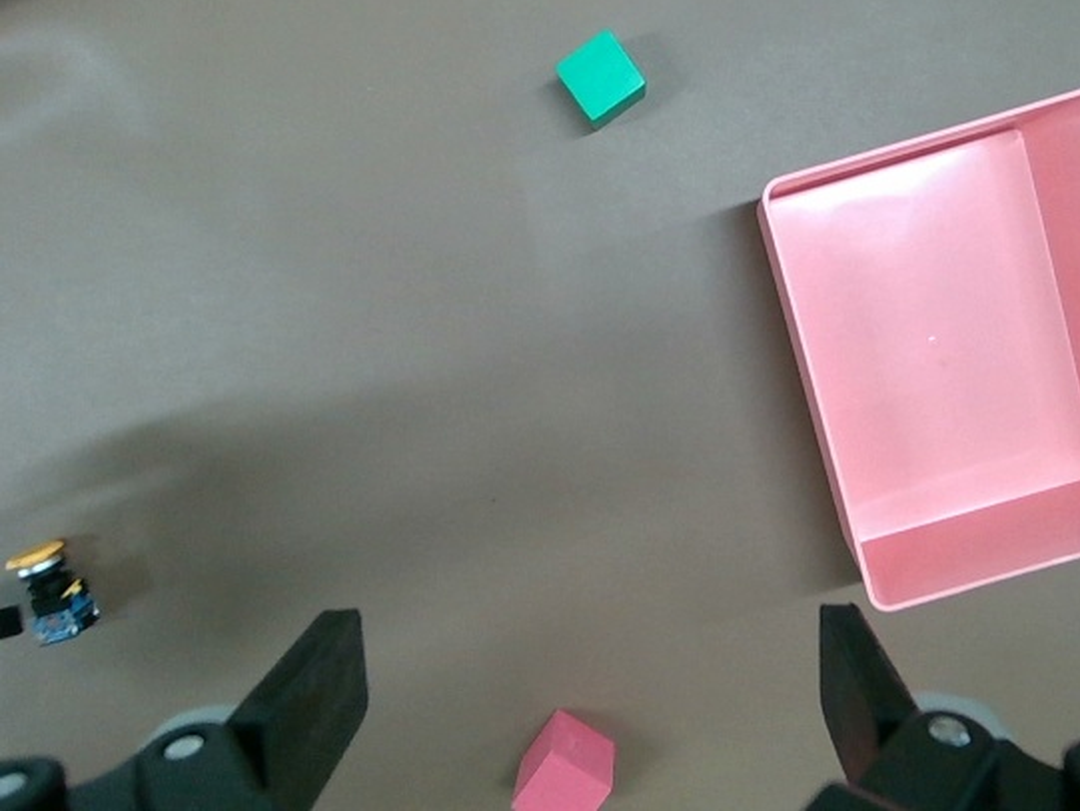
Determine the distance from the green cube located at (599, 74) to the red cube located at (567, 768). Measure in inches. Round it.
21 in
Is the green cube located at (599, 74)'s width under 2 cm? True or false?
false
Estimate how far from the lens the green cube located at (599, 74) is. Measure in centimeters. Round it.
57 cm
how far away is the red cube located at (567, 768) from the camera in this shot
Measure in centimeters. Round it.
62 cm
